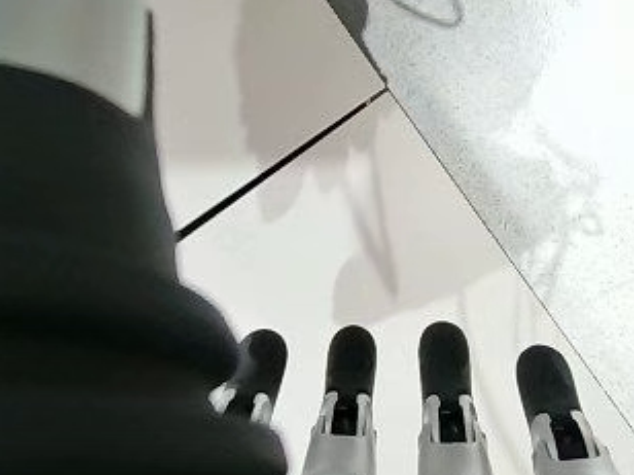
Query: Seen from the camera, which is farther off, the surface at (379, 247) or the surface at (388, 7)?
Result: The surface at (388, 7).
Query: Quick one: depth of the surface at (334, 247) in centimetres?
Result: 29.3 cm.
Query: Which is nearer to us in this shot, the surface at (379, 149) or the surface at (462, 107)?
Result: The surface at (379, 149).
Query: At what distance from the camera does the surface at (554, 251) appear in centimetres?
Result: 58.9 cm.
